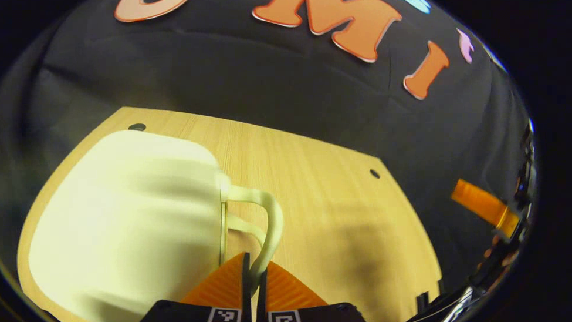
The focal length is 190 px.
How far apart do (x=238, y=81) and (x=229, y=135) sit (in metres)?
0.194

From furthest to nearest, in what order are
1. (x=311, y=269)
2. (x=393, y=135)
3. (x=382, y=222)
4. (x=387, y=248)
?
1. (x=393, y=135)
2. (x=382, y=222)
3. (x=387, y=248)
4. (x=311, y=269)

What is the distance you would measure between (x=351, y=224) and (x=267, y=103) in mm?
461

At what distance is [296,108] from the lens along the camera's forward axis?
1.961 ft

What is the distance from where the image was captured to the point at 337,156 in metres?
0.684

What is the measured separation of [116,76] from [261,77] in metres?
0.459

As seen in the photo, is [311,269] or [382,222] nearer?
[311,269]

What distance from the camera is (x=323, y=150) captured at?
682 mm

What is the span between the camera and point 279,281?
0.308 feet

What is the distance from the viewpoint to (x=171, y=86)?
17.37 inches

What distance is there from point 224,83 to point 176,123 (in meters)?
0.217

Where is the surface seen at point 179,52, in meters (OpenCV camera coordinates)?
(-0.261, -0.341, 0.363)

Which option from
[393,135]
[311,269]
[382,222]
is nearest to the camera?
[311,269]

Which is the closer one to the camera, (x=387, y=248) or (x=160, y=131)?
(x=387, y=248)

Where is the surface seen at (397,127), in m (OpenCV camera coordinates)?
(0.456, -0.163, 0.657)

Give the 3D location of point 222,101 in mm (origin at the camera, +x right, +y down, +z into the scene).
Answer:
(-187, -213, 530)

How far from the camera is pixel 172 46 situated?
339 mm

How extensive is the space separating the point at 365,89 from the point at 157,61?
0.634m

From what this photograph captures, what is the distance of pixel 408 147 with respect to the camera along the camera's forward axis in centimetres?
74.7

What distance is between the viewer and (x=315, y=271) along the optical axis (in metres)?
0.295

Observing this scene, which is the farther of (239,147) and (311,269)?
(239,147)

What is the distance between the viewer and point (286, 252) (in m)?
0.315

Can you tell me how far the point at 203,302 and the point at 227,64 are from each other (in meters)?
0.543
